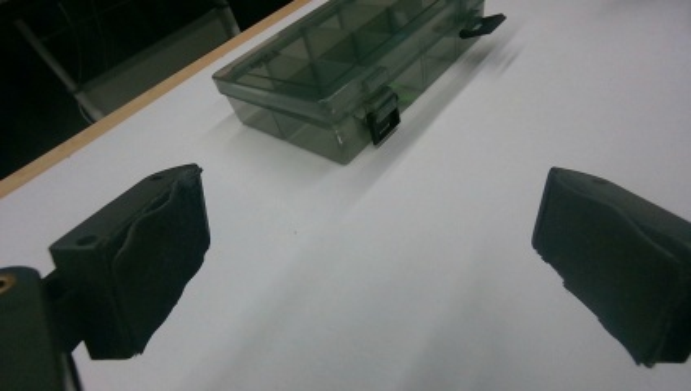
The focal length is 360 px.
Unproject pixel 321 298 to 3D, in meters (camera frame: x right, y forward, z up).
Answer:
(-0.011, 0.171, -0.050)

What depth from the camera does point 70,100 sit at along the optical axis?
137.0cm

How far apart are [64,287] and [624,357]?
16.8cm

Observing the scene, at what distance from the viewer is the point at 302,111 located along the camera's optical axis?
217mm

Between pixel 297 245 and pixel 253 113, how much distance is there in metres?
0.128

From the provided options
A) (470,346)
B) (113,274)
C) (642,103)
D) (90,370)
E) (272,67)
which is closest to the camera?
(113,274)

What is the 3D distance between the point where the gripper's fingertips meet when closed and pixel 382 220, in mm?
86

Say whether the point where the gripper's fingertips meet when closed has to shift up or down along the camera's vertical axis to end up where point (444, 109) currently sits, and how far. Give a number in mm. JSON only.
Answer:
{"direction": "up", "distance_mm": 63}

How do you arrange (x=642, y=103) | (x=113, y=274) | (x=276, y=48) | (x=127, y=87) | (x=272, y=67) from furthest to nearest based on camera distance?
1. (x=127, y=87)
2. (x=276, y=48)
3. (x=272, y=67)
4. (x=642, y=103)
5. (x=113, y=274)

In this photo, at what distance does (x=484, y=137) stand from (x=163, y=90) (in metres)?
0.417

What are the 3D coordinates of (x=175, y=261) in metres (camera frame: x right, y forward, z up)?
(-0.038, 0.080, -0.015)

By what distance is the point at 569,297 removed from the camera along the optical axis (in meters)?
0.144

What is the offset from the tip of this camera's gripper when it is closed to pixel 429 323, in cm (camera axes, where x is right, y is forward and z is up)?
(2.6, 3.9, -5.3)

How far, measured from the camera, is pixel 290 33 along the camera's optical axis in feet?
1.019

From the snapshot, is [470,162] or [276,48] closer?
[470,162]

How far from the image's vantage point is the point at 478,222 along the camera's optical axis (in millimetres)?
180

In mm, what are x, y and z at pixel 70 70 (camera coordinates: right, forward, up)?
(-1053, 1346, 479)

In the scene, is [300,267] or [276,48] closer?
[300,267]

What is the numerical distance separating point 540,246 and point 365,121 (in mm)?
152

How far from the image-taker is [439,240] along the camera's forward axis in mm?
178

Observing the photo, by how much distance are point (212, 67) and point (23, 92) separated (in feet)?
4.580

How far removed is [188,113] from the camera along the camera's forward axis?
35.0cm

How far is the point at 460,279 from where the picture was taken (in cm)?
16.1

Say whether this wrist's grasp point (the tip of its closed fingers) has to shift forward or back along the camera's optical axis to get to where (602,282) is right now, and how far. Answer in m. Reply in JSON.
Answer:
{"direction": "back", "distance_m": 0.037}

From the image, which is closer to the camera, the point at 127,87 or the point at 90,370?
the point at 90,370

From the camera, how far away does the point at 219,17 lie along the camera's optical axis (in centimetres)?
174.9
